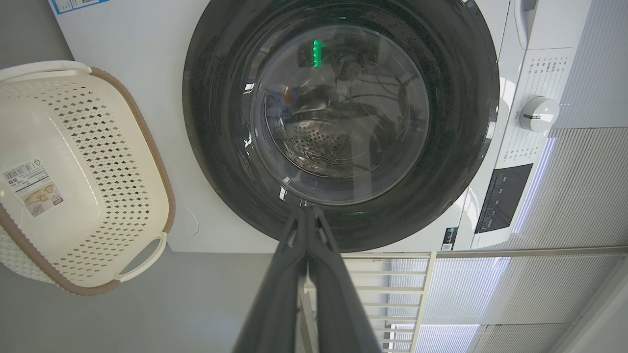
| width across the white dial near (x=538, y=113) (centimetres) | 4.7 |
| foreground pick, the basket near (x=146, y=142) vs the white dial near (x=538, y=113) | white dial |
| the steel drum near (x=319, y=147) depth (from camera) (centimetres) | 41.7 |
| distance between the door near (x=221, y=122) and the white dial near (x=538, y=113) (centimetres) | 45.0 |
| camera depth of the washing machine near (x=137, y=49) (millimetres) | 347 |
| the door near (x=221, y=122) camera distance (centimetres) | 35.5 |
